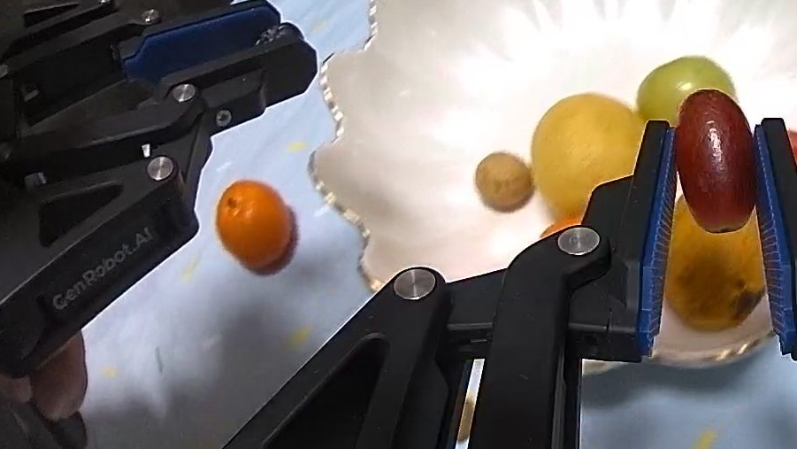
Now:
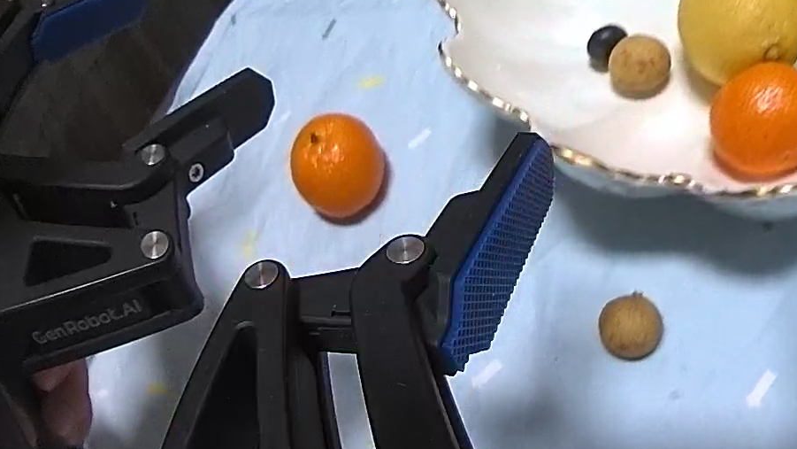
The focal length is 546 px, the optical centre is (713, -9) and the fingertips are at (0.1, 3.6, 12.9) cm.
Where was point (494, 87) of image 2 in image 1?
[355, 196]
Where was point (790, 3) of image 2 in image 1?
[626, 153]
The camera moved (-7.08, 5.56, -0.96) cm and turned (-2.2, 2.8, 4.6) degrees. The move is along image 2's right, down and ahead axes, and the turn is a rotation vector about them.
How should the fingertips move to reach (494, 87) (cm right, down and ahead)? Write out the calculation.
In image 1: (355, 196)
Lens distortion: too large to triangulate
Depth ≈ 18.8 cm
Right of the camera ≈ -8.1 cm
Down from the camera ≈ 3.5 cm
From the fingertips = (right, down, depth) - fingertips = (-8.1, 3.5, 18.8) - (0.1, 3.6, 12.9) = (-8.2, -0.1, 5.9) cm
Between the fingers? no
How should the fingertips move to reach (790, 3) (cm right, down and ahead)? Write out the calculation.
In image 1: (626, 153)
Lens distortion: small
With the camera's turn undone = (626, 153) rotated by (2.2, -2.8, -4.6) degrees = (612, 139)
Disparity in x = 612 - 790 = -178 px
Pixels from centre = 612 - 713 = -101 px
Depth = (focal length × move right - pixels from centre × move ahead) / disparity = (546 × (-7.08) - (-101) × (-0.96)) / (-178) = (-3865.68 - 96.96) / (-178) = -3962.64 / (-178) = 22.3 cm
Right of the camera = (x - centre x) × depth / focal length = (790 - 713) × 22.3 / 546 = 3.1 cm
Down from the camera = (y - centre y) × depth / focal length = (3 - (-9)) × 22.3 / 546 = 0.5 cm
From the fingertips = (right, down, depth) - fingertips = (3.1, 0.5, 22.3) - (0.1, 3.6, 12.9) = (3.0, -3.1, 9.4) cm
Between the fingers? no
